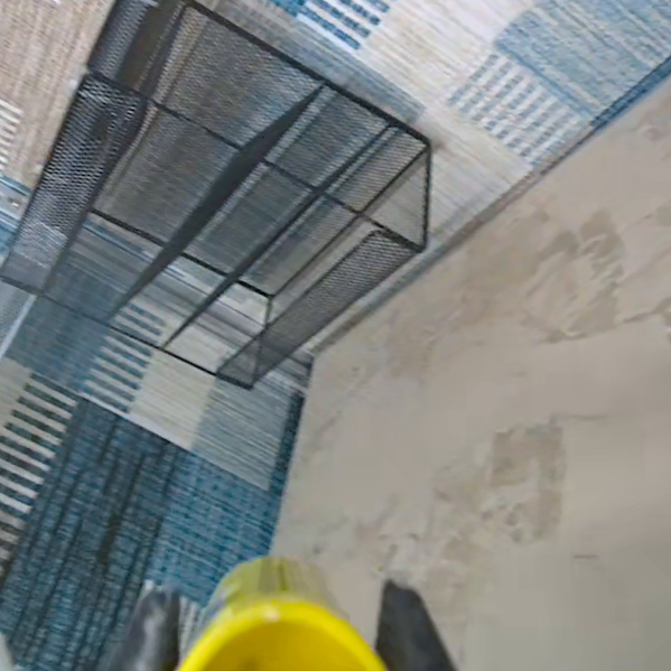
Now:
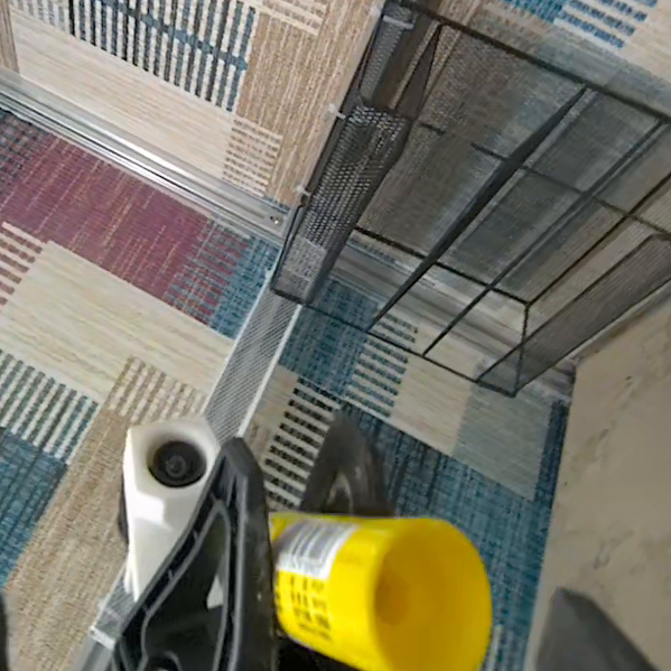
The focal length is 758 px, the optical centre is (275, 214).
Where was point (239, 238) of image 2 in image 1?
out of view
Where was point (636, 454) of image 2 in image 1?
[357, 441]
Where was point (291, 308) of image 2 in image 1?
[24, 298]
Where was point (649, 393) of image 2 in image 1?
[371, 383]
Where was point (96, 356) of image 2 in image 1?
out of view
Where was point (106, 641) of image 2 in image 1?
out of view
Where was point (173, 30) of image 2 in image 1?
out of view
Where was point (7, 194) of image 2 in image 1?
out of view
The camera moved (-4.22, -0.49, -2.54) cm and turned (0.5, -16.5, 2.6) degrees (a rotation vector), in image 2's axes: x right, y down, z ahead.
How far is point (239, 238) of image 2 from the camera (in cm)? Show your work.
Same point in image 1: out of view, so can't triangulate
Depth: about 100.0 cm
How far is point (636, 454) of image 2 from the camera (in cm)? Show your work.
Same point in image 1: (357, 441)
Lens distortion: small, but non-square pixels can throw off triangulation
Depth: about 70.9 cm
